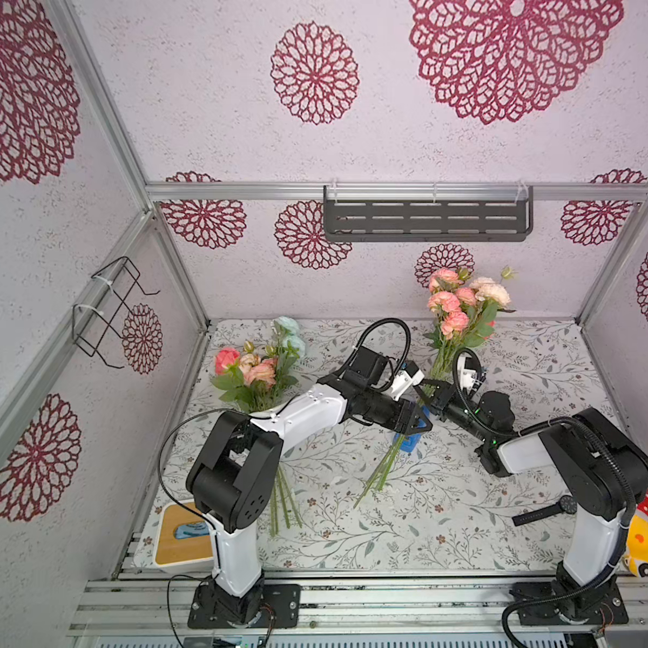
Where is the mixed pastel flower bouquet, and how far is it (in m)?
(254, 378), 1.009 m
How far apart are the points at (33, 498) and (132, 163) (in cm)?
69.1
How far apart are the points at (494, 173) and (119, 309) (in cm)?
87.3
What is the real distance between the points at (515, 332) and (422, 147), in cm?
59.8
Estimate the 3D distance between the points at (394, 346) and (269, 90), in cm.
68.0
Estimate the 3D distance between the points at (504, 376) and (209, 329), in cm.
90.0
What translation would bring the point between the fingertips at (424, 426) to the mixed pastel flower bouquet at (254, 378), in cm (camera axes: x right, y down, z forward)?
-41.0, -9.6, 14.4
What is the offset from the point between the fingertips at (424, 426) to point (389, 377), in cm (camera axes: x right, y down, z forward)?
-7.8, -10.9, -4.9
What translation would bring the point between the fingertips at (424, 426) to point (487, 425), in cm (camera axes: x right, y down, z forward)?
10.3, -2.1, -11.4
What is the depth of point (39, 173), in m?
0.67
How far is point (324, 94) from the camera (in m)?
0.81
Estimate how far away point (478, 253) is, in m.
1.11
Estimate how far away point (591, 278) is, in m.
1.17
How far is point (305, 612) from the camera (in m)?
0.76
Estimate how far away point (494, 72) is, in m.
0.78
